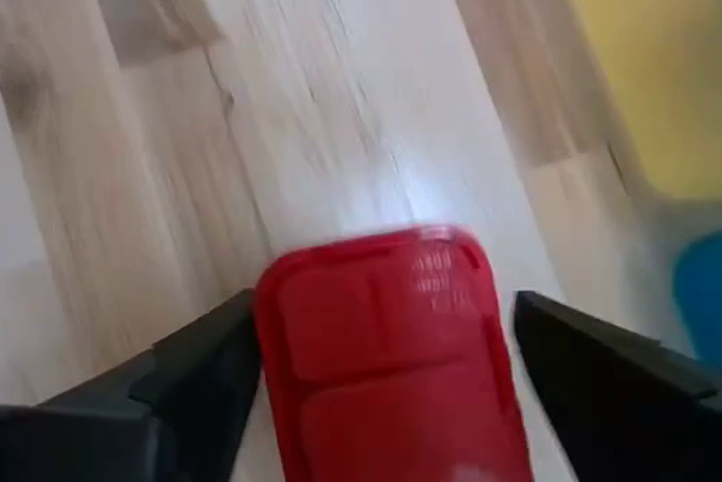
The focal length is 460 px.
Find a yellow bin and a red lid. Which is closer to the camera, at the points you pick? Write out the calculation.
Yellow bin: at (683, 38), depth: about 17.9 cm
Red lid: at (386, 360), depth: about 8.5 cm
Comparison: 8.5 < 17.9
Closer to the camera: red lid
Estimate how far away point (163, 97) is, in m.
0.178
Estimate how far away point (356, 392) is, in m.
0.085
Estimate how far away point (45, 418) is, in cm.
4.0
